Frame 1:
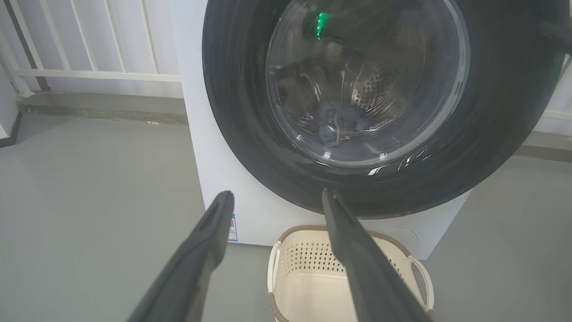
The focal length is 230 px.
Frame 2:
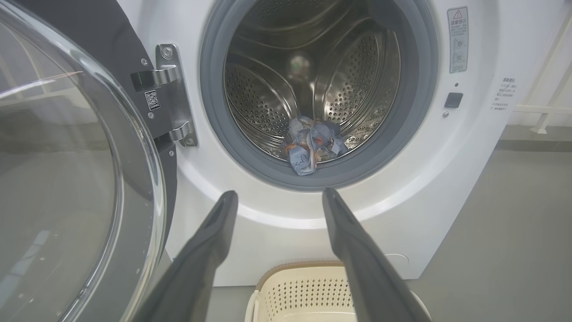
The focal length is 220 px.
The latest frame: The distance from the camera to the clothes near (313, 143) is 45 centimeters.
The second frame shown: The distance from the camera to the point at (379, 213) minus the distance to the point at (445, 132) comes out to 6 centimeters.
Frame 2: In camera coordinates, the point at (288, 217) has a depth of 43 centimeters.
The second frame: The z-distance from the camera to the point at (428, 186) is 38 centimeters.
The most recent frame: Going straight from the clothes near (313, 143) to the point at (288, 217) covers 16 centimeters.
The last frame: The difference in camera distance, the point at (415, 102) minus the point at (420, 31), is 5 centimeters.
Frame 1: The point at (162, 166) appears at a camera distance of 94 centimeters.
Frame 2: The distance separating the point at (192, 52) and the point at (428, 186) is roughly 42 centimeters.
